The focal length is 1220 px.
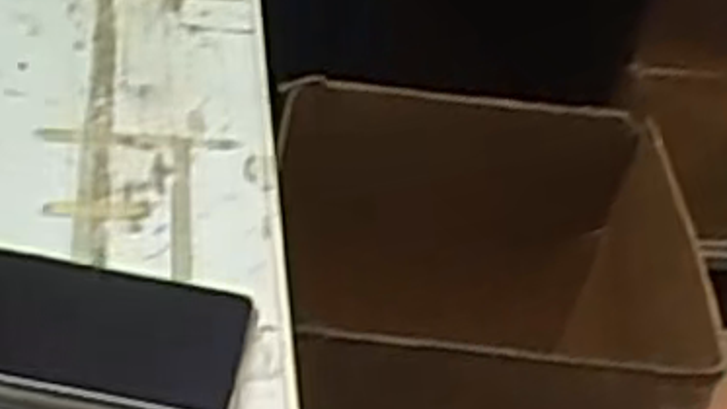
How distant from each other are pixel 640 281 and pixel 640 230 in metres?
0.07

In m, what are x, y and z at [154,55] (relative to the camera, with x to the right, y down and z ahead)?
(-0.119, -0.085, 0.691)

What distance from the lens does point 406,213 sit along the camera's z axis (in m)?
1.26

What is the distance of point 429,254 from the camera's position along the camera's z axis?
1292 millimetres

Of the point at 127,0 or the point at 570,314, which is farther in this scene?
the point at 570,314

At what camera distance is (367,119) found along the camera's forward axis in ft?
3.90

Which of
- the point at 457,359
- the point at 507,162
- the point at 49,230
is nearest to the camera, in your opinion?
the point at 49,230

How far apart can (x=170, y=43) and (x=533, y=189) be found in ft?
2.14

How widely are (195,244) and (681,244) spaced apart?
93.1cm

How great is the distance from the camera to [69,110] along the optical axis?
64.1 cm

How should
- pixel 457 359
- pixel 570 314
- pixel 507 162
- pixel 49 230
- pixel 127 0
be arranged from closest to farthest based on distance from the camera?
pixel 49 230 → pixel 127 0 → pixel 457 359 → pixel 507 162 → pixel 570 314

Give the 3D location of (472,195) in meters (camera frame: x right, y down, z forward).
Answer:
(0.111, -0.009, 1.271)

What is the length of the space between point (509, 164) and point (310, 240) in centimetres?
21.6

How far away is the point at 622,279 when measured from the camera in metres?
1.40

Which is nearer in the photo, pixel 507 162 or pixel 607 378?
pixel 607 378

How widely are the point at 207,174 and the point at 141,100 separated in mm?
63

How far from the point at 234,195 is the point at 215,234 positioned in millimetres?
34

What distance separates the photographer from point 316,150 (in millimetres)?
1184

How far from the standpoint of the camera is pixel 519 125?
1.23 metres

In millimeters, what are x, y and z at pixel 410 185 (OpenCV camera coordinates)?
(46, -19, 1240)

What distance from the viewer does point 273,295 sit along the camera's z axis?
1.861 feet

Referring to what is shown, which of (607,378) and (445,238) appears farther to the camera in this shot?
(445,238)

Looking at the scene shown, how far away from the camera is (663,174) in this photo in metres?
1.32
